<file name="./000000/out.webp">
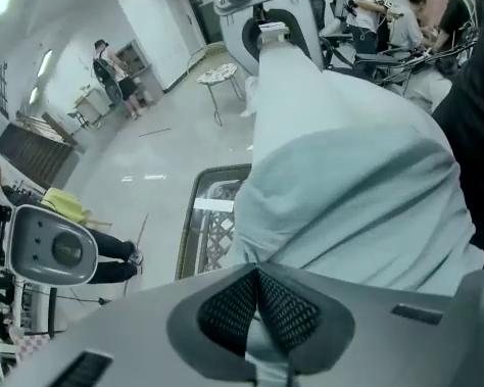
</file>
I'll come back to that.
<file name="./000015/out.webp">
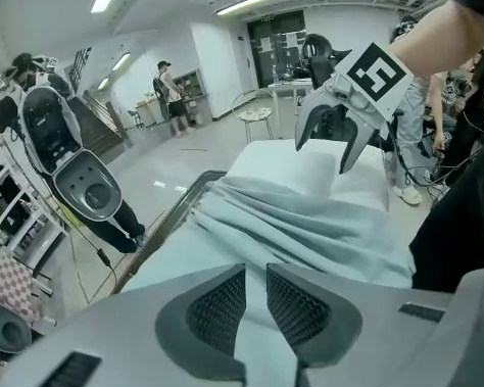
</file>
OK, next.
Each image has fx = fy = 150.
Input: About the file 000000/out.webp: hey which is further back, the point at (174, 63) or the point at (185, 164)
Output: the point at (174, 63)
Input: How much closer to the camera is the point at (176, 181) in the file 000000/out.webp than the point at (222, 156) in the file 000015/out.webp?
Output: 2.3 ft
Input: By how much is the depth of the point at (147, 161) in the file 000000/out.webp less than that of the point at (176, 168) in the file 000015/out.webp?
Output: 1.6 ft
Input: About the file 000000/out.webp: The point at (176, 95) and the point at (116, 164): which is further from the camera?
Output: the point at (176, 95)
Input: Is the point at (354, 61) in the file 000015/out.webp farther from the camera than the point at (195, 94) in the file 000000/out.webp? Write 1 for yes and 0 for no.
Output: 0
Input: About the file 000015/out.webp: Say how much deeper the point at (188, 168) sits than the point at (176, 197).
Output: 1.4 ft
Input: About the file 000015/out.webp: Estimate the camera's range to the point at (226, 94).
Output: 11.6 ft
